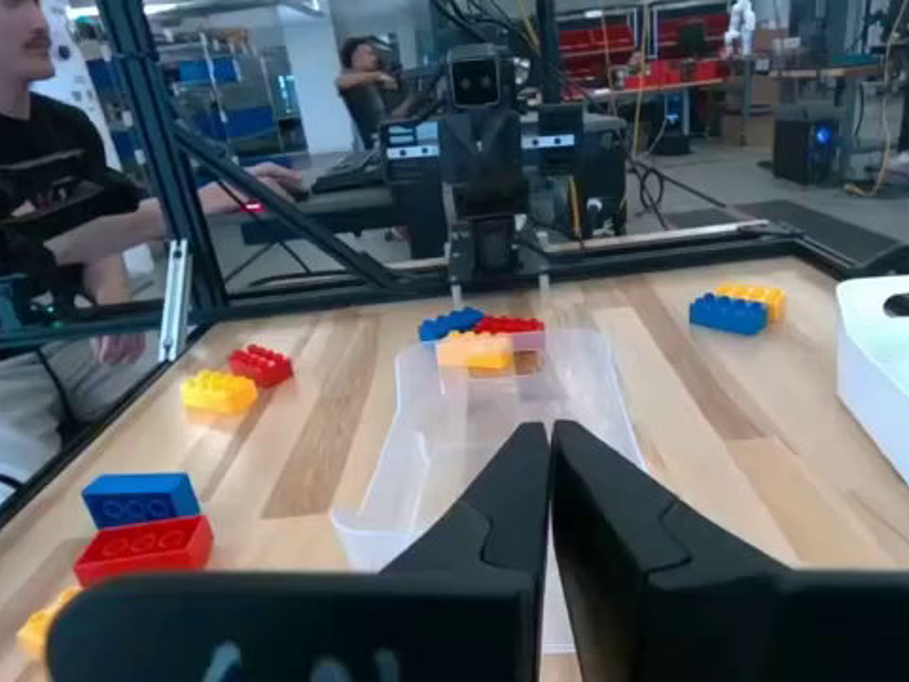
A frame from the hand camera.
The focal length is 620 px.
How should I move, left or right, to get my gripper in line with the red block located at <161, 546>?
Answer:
Left.
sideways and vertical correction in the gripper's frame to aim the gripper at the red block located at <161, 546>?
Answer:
To center the red block located at <161, 546> on the tool axis, the gripper moves 19.8 centimeters left and 17.5 centimeters down.
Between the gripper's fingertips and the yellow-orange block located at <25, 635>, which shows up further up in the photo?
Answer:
The gripper's fingertips are further up in the photo.
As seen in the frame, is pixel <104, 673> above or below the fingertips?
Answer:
In the frame, pixel <104, 673> is below the fingertips.
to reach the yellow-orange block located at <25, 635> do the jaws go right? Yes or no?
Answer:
no
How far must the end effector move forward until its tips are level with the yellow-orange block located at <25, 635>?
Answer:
The yellow-orange block located at <25, 635> is 13.1 centimeters ahead.
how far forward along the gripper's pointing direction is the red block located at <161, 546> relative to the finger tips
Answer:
Estimated 18.6 centimeters.
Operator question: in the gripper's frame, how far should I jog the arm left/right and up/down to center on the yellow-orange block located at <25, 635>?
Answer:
The in-plane displacement from the gripper axis to the yellow-orange block located at <25, 635> amounts to 23.9 centimeters left and 18.3 centimeters down.
